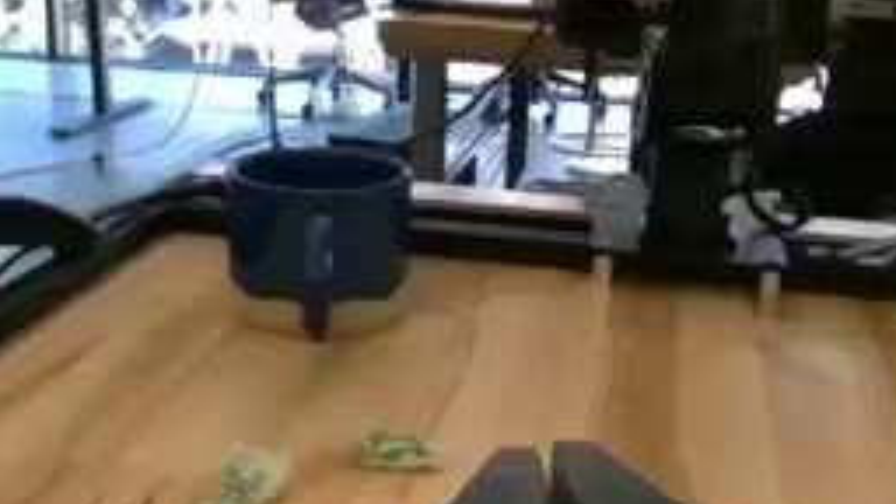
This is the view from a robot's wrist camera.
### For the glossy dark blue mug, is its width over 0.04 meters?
yes

